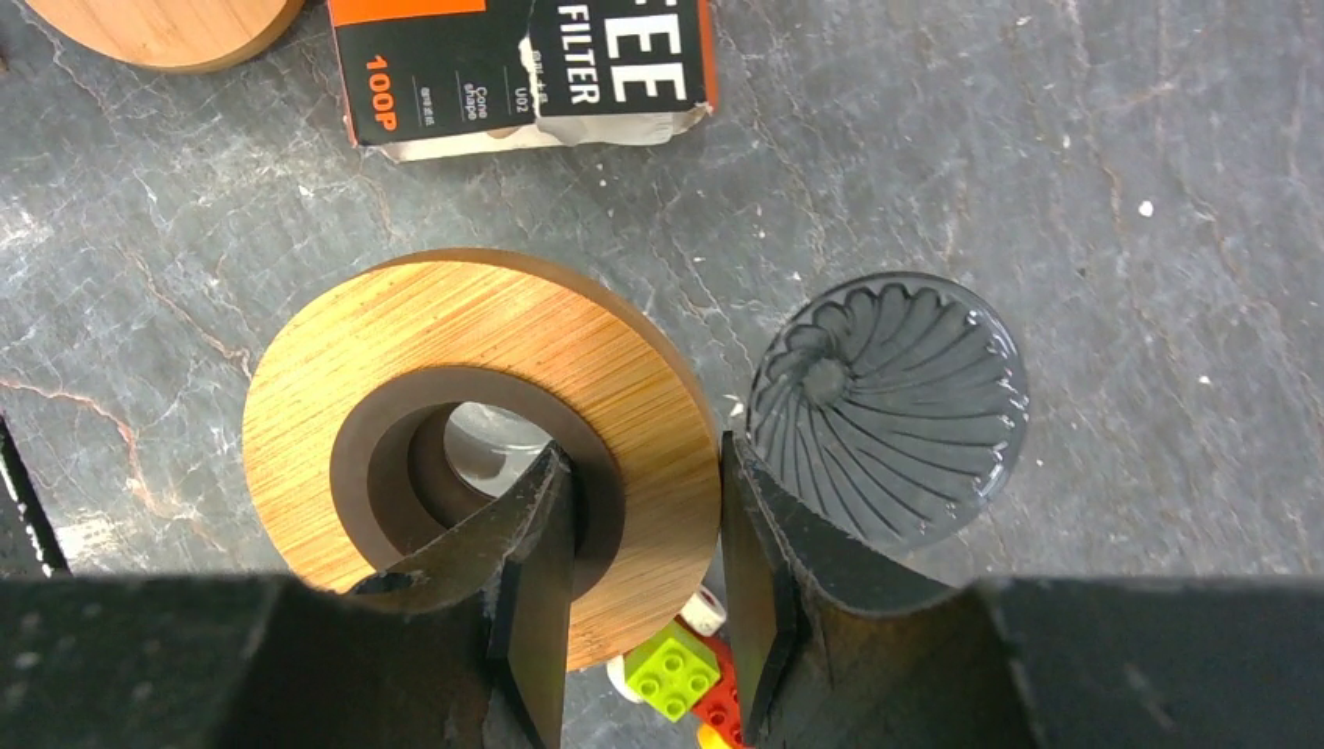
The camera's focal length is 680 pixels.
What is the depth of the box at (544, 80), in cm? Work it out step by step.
Actual size ≈ 13.5 cm
Edge pixels: (342, 80), (714, 80)
Size in the image = 714 - 342 = 372 px
Depth = focal length · actual size / size in the image = 680 · 13.5 / 372 = 24.7 cm
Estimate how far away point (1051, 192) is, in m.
0.325
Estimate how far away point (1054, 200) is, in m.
0.326
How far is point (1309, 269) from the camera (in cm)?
34.4
